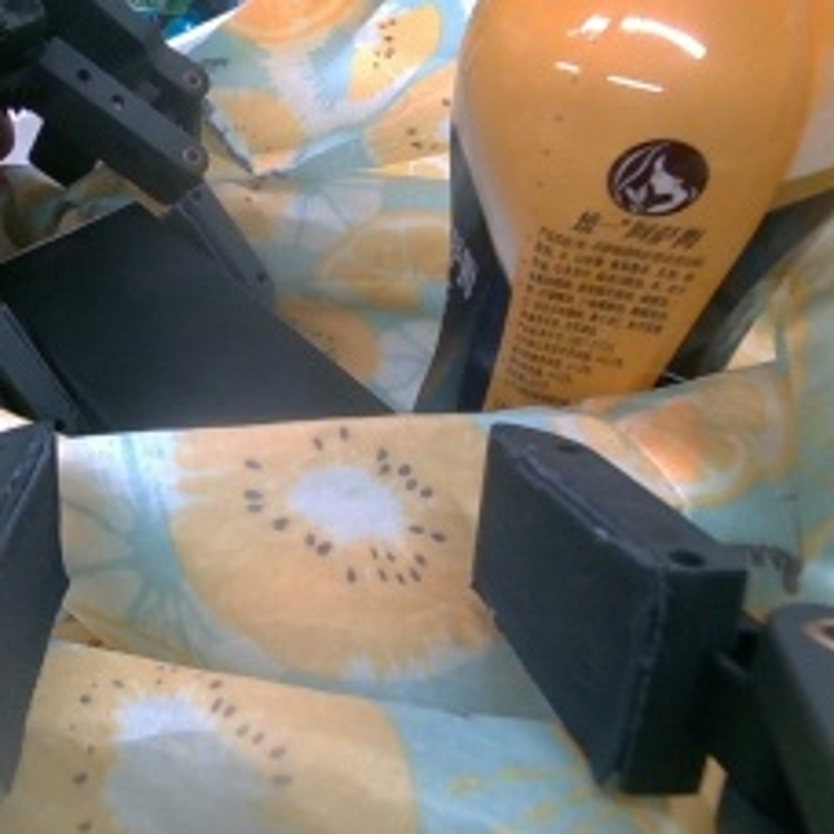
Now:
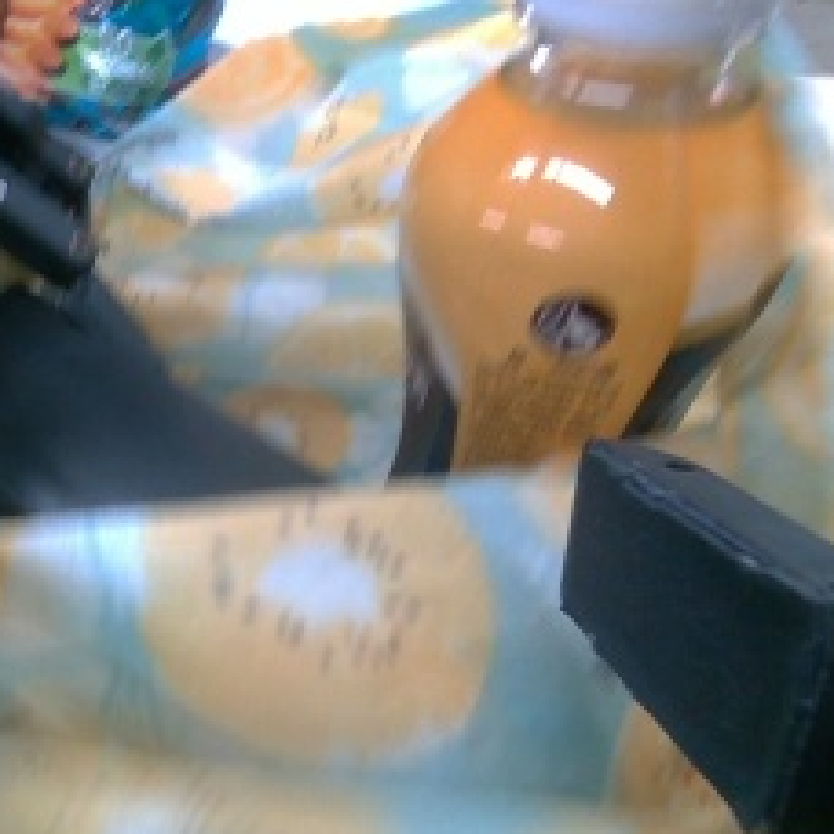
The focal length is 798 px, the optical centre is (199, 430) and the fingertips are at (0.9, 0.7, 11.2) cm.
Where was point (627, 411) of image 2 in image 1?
[712, 282]
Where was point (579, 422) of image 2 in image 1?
[654, 298]
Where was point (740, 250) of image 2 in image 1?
out of view
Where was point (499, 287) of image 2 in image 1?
[569, 141]
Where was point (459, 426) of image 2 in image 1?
[510, 310]
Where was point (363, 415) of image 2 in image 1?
[393, 326]
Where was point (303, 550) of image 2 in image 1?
[334, 465]
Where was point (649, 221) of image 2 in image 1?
[759, 47]
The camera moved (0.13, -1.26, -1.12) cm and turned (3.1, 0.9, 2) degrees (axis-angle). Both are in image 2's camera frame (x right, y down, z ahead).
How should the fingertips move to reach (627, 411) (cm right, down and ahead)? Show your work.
Same point in image 1: (712, 282)
Lens distortion: small
Corrected for the turn = (712, 282) rotated by (-3.1, -0.9, -2) degrees = (685, 310)
Parallax in y = 310 - 411 = -101 px
Pixels from centre = 310 - 430 = -120 px
Depth = (focal length × move down - pixels from centre × move ahead) / parallax = (798 × (-1.26) - (-120) × (-1.12)) / (-101) = (-1005.48 - 134.4) / (-101) = -1139.88 / (-101) = 11.3 cm
Right of the camera = (x - centre x) × depth / focal length = (627 - 199) × 11.3 / 798 = 6.1 cm
Down from the camera = (y - centre y) × depth / focal length = (411 - 430) × 11.3 / 798 = -0.3 cm
From the fingertips = (right, down, depth) - fingertips = (6.1, -0.3, 11.3) - (0.9, 0.7, 11.2) = (5.2, -1.0, 0.1) cm
Between the fingers? no
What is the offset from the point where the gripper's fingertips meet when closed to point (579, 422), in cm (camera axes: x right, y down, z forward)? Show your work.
Same point in image 1: (654, 298)
Lens distortion: small
Corrected for the turn = (654, 298) rotated by (-3.1, -0.9, -2) degrees = (630, 328)
Parallax in y = 328 - 422 = -94 px
Pixels from centre = 328 - 430 = -102 px
Depth = (focal length × move down - pixels from centre × move ahead) / parallax = (798 × (-1.26) - (-102) × (-1.12)) / (-94) = (-1005.48 - 114.24) / (-94) = -1119.72 / (-94) = 11.9 cm
Right of the camera = (x - centre x) × depth / focal length = (579 - 199) × 11.9 / 798 = 5.7 cm
Down from the camera = (y - centre y) × depth / focal length = (422 - 430) × 11.9 / 798 = -0.1 cm
From the fingertips = (right, down, depth) - fingertips = (5.7, -0.1, 11.9) - (0.9, 0.7, 11.2) = (4.8, -0.8, 0.7) cm
Between the fingers? maybe
